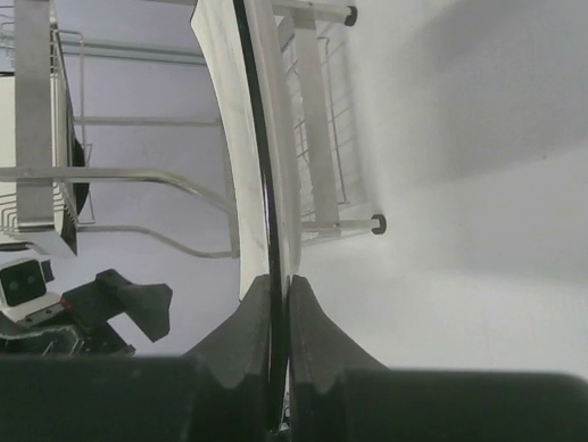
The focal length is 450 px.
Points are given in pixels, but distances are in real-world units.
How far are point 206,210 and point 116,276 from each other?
0.503m

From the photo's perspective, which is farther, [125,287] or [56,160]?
[125,287]

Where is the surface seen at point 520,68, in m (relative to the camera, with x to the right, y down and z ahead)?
(0.170, -0.114, 0.337)

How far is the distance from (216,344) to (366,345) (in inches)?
19.79

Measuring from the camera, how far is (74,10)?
2.703 ft

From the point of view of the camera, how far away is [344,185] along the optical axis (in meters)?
0.586

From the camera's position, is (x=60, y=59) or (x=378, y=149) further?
(x=378, y=149)

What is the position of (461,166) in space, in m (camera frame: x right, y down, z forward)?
(0.148, -0.048, 0.396)

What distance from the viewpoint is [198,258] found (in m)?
0.947

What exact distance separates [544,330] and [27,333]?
408 millimetres

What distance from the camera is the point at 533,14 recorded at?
1.063 ft

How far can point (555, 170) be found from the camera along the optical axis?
31.4cm

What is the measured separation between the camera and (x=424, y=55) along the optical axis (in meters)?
0.434

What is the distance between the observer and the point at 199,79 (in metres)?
1.024

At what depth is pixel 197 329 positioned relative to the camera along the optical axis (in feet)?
3.034

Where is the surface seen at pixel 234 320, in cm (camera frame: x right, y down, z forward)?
(-1.3, 2.2, 9.7)

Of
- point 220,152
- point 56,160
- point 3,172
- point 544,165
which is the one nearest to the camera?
point 544,165

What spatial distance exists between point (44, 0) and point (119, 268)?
0.576m

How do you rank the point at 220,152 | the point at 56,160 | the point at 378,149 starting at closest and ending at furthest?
the point at 56,160
the point at 378,149
the point at 220,152

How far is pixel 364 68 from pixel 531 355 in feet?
1.170

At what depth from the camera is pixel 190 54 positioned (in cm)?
100.8

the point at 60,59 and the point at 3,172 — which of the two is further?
the point at 60,59

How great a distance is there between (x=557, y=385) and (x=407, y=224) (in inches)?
17.63
